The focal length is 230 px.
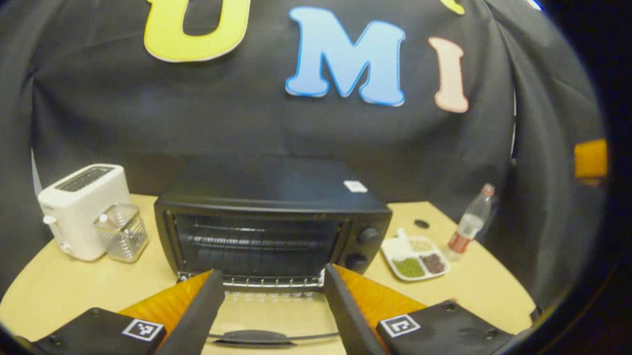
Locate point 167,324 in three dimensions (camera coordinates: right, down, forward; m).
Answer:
(-0.058, 0.074, 0.062)

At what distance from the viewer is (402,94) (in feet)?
2.04

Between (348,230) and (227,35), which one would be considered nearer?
(348,230)

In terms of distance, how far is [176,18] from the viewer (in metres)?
0.37

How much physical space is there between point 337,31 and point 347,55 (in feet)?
0.28

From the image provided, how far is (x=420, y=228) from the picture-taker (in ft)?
1.98

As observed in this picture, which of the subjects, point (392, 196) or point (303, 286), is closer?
point (303, 286)

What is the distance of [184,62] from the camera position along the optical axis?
17.38 inches

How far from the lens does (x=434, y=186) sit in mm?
805

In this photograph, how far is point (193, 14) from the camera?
15.20 inches

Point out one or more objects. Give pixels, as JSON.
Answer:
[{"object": "clear holder", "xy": [123, 233]}]

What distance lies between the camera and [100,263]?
0.27 m

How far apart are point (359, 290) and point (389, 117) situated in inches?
24.66

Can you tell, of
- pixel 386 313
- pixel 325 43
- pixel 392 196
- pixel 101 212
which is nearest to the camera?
pixel 386 313

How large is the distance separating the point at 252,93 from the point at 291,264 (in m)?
0.47

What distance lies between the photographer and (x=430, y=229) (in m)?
0.60

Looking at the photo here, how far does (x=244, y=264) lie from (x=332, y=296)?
0.28 metres

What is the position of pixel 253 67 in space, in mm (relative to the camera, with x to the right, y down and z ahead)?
(-146, -321, 501)
